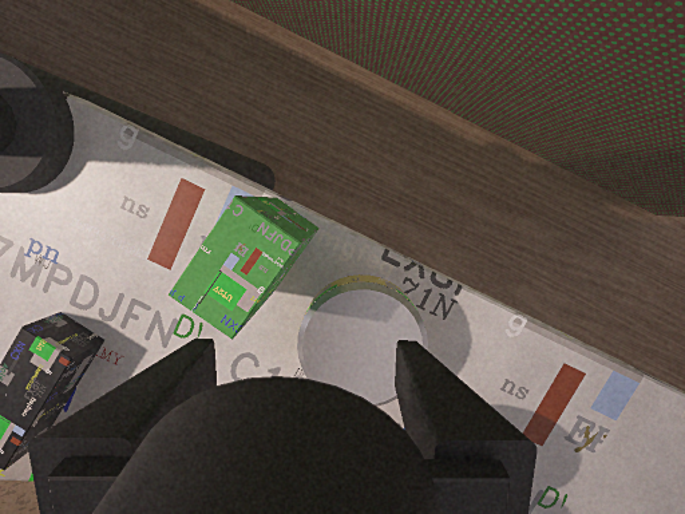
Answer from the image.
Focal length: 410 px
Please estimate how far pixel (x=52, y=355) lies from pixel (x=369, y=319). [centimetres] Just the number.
20.7
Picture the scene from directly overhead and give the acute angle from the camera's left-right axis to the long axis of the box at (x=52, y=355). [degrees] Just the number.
56
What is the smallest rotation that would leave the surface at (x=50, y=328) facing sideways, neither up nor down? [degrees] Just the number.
0
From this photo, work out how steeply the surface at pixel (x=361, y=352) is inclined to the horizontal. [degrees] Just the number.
0
